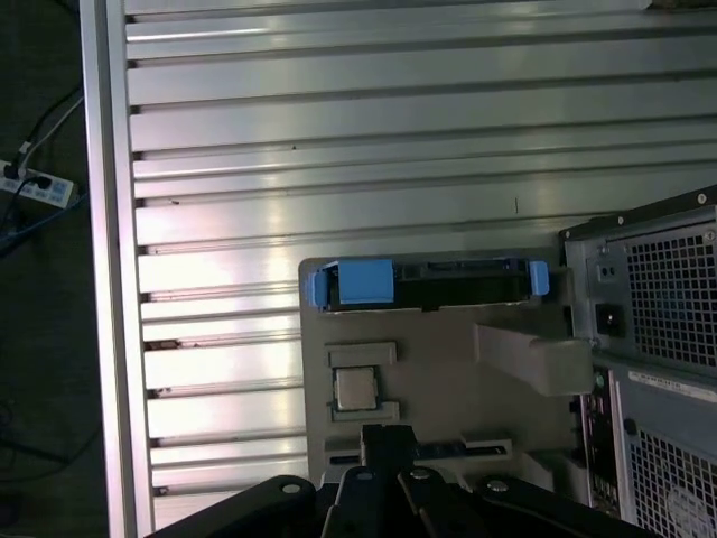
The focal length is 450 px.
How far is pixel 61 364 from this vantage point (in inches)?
46.23

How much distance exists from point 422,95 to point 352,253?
15.0cm

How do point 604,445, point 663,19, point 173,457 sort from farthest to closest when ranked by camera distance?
1. point 663,19
2. point 173,457
3. point 604,445

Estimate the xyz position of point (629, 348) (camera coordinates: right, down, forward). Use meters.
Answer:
(0.197, 0.053, 0.317)

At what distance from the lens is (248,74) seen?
0.380 meters

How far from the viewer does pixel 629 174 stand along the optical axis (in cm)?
38.4

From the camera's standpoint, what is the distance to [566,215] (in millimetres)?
382

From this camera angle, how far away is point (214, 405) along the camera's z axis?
367 mm

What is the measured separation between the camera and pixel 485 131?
38.3 centimetres

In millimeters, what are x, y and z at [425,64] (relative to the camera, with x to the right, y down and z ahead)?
(60, -182, 384)

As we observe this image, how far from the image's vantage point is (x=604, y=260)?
13.37 inches

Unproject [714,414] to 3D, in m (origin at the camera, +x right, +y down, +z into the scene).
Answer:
(0.186, 0.073, 0.228)

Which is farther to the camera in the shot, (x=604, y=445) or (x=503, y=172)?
(x=503, y=172)

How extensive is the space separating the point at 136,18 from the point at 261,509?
429mm

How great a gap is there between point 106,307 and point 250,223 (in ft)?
0.452

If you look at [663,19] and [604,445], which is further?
[663,19]

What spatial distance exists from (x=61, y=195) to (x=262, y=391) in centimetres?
113.6

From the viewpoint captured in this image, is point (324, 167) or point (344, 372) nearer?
point (344, 372)

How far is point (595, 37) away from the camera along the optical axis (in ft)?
1.273

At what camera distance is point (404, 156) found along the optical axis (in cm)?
38.0

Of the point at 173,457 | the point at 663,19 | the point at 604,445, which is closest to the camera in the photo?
the point at 604,445

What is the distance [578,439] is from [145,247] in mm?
398

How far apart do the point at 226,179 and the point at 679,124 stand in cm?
39.8
